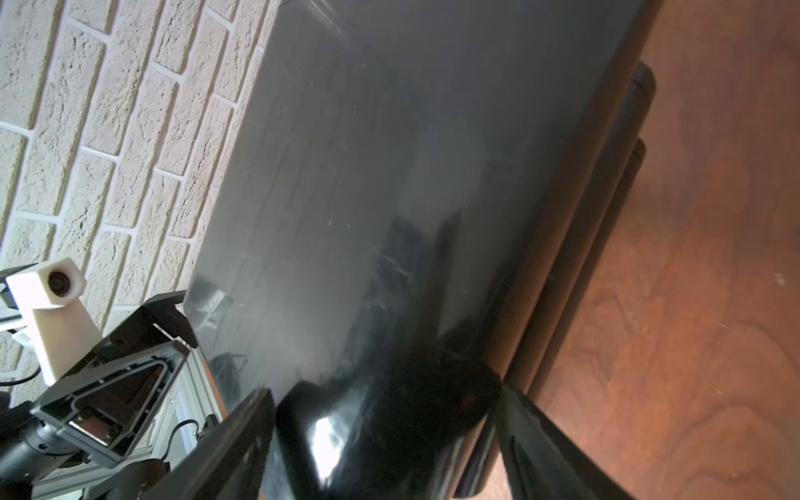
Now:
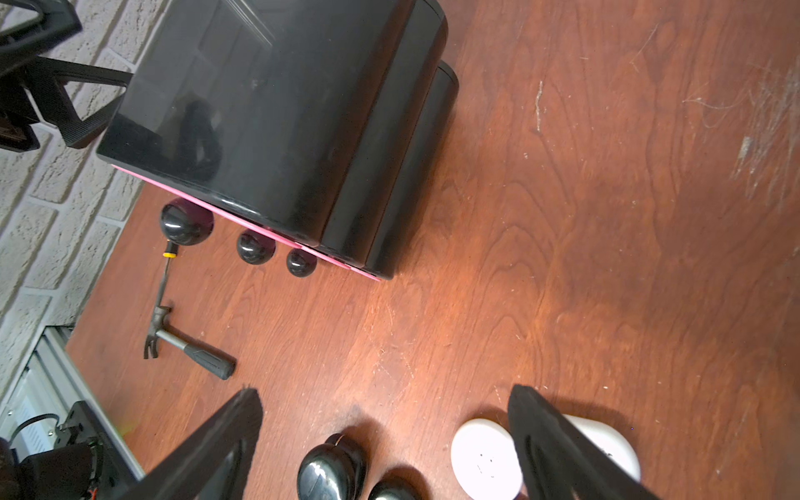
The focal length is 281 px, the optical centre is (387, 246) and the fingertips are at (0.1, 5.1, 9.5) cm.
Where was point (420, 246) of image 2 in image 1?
[555, 382]
